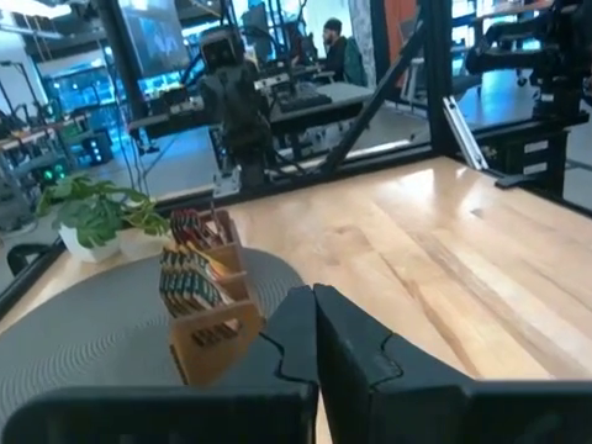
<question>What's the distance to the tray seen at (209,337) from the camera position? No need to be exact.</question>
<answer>about 32 cm</answer>
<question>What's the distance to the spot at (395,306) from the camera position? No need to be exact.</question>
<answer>about 38 cm</answer>
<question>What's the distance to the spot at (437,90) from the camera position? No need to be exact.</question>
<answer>about 73 cm</answer>
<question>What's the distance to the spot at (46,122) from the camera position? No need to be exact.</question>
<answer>about 387 cm</answer>
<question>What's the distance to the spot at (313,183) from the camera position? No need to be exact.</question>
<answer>about 76 cm</answer>
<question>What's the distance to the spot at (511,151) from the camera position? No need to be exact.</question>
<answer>about 77 cm</answer>
